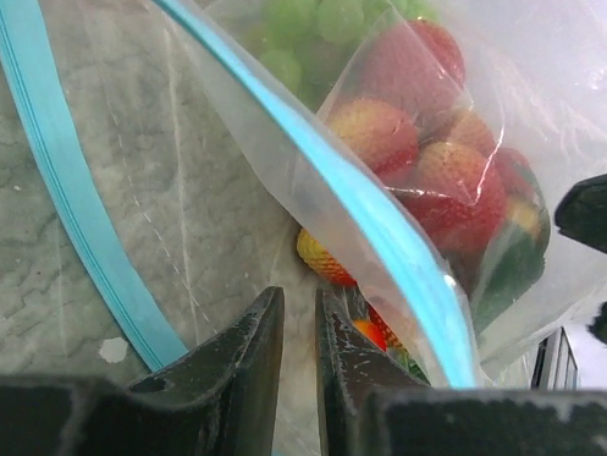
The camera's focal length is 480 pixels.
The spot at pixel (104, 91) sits 14.1 centimeters from the camera.
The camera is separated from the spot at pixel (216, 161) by 17.0 centimeters.
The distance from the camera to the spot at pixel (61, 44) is 13.4 centimeters.
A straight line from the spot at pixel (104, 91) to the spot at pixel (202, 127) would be 3.6 centimeters long.
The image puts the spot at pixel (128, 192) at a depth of 13.8 centimeters.
